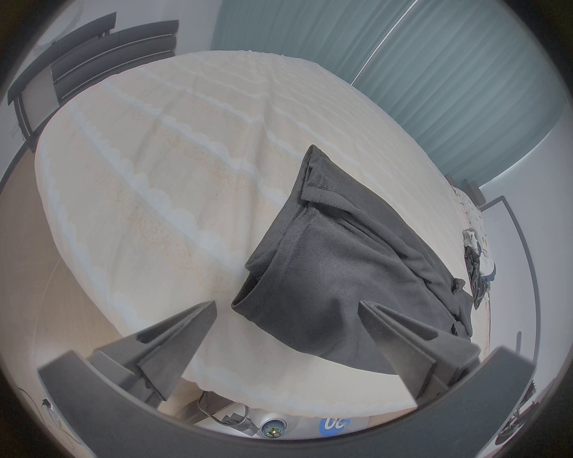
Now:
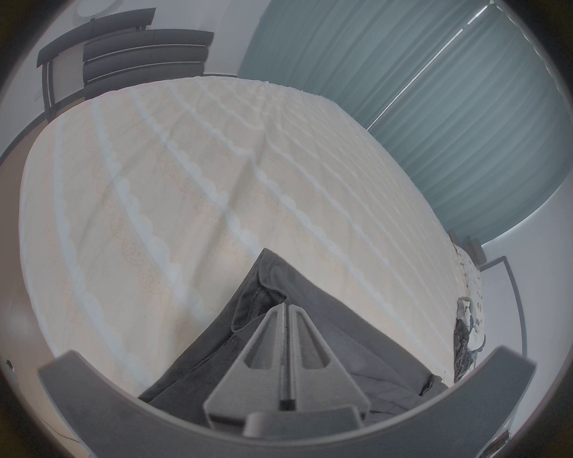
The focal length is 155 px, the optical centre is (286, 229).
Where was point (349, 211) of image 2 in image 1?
[351, 138]
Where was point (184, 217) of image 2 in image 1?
[232, 132]
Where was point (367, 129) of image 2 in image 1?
[351, 83]
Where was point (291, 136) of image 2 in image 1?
[289, 87]
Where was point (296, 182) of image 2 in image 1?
[305, 116]
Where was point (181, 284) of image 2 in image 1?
[245, 170]
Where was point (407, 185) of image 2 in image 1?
[398, 130]
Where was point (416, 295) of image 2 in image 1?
[422, 209]
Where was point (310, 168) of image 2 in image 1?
[312, 108]
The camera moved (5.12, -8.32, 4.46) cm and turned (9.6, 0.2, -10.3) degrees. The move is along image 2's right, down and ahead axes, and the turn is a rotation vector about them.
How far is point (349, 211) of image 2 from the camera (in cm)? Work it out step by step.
Same point in image 1: (351, 138)
Lens distortion: too large to triangulate
Depth by eye ≈ 26.1 cm
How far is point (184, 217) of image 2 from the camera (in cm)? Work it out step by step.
Same point in image 1: (232, 132)
Lens distortion: too large to triangulate
Depth by eye ≈ 13.0 cm
